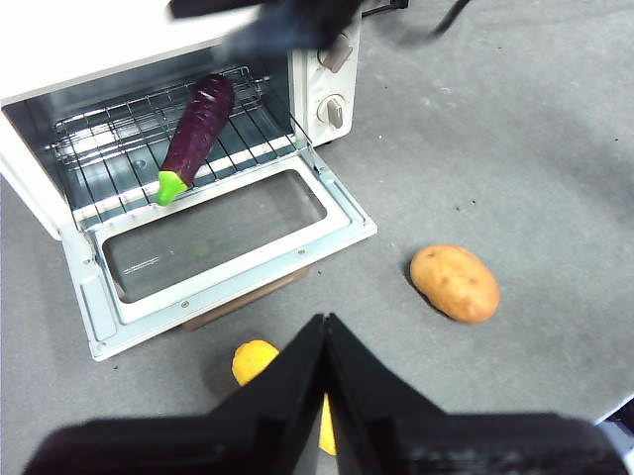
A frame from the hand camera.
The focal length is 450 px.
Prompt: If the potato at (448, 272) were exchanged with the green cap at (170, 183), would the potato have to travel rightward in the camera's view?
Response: no

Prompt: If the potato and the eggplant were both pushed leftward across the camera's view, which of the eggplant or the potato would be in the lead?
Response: the eggplant

